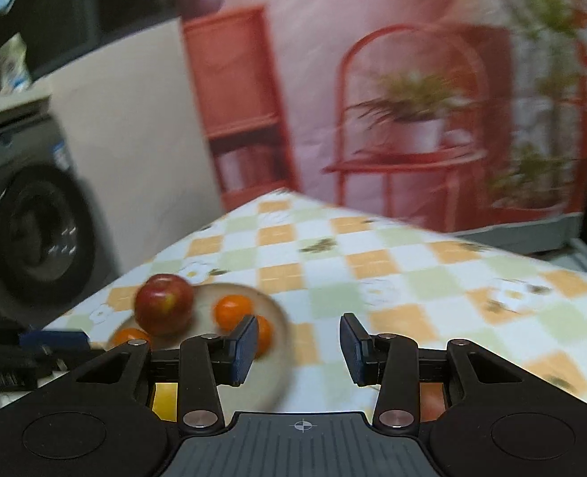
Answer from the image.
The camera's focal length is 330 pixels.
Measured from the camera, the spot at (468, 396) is 5.9 cm away.
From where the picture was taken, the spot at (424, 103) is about 74.9 cm away.
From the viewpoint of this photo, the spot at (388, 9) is 63.2 cm away.
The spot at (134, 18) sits 97.1 cm from the camera.
